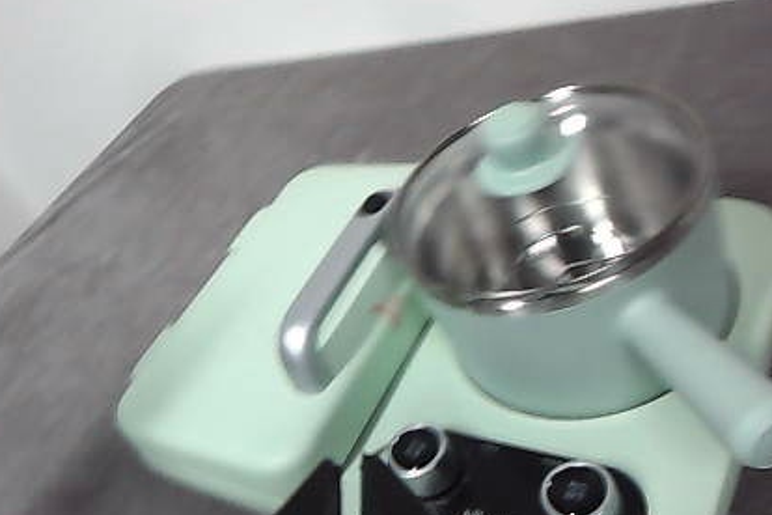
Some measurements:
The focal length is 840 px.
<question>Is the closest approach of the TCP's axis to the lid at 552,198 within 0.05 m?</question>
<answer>nope</answer>
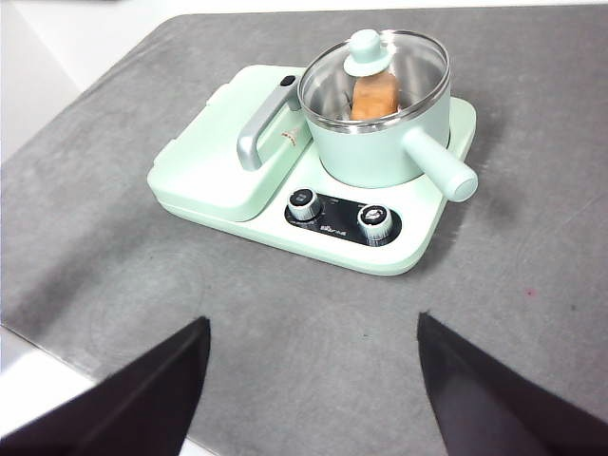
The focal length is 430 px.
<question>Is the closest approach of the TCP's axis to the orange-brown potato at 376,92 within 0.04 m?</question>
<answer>nope</answer>
